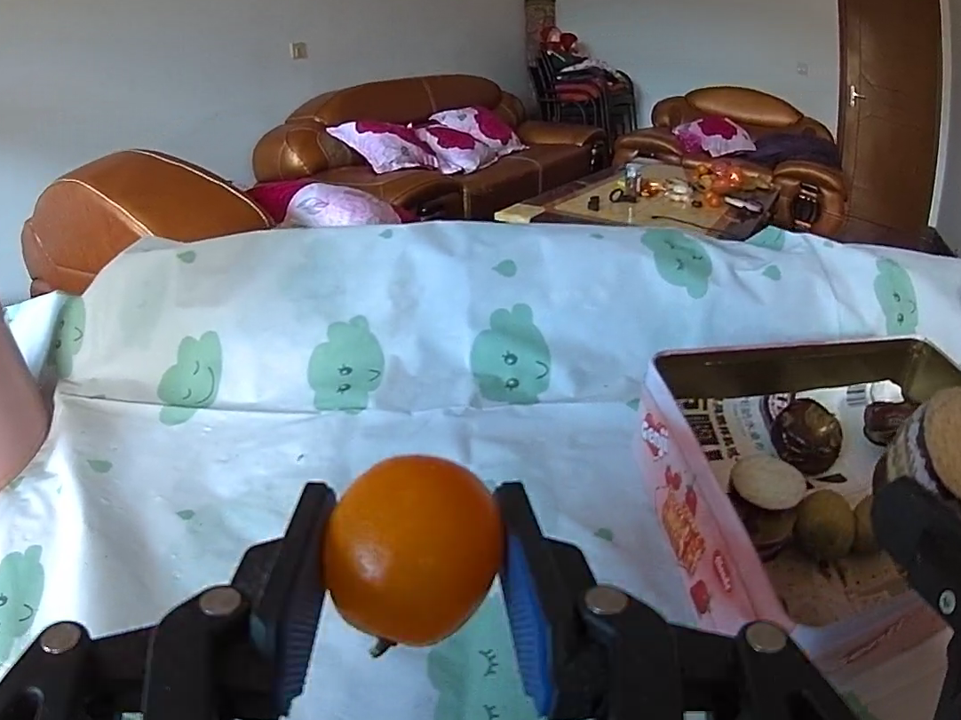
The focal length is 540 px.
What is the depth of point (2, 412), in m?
0.254
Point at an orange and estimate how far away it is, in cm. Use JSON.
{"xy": [415, 541], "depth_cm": 9.4}
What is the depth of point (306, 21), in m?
2.448
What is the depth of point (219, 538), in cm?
21.5
